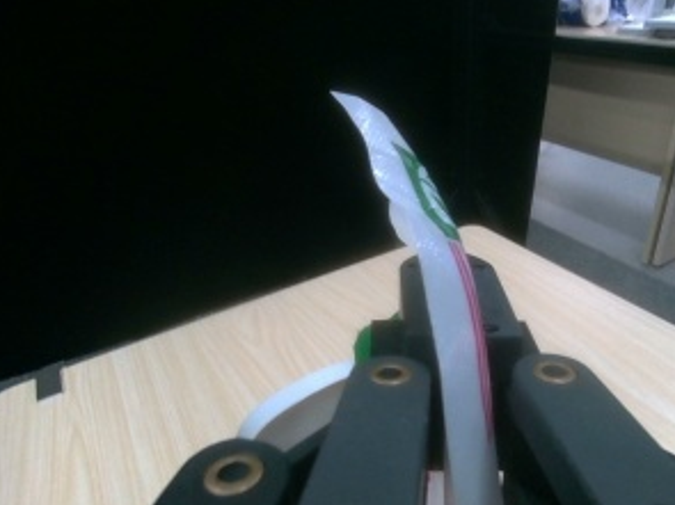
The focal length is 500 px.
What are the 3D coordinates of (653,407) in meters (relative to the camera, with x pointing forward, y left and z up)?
(0.388, -0.266, -0.131)

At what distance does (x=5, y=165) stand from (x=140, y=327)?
42.1 cm

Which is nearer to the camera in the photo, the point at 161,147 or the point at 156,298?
the point at 161,147

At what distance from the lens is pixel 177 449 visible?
417mm

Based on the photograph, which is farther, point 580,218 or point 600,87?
point 580,218

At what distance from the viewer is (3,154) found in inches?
38.48

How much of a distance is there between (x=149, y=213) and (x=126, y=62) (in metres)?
0.297

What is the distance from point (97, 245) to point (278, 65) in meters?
0.535

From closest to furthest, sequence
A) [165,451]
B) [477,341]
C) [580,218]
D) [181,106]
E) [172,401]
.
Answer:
[477,341], [165,451], [172,401], [181,106], [580,218]

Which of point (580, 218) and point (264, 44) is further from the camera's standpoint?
point (580, 218)

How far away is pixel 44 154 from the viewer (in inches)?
39.19

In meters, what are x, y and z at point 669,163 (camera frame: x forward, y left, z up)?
(1.504, -1.080, 0.292)

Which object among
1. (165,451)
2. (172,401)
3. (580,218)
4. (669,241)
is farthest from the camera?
(580,218)

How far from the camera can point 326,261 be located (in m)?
1.297

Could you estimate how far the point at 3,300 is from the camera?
107.0 cm

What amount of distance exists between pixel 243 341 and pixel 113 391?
125 mm

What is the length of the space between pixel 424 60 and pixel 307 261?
583 mm

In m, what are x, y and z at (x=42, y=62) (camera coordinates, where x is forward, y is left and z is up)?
(0.946, 0.517, 0.336)

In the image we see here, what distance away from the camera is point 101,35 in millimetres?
960

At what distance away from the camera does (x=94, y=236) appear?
1.083 m

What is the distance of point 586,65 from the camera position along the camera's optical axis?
1660mm

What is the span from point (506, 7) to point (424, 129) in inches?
14.28

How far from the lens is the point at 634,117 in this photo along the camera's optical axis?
1.574m
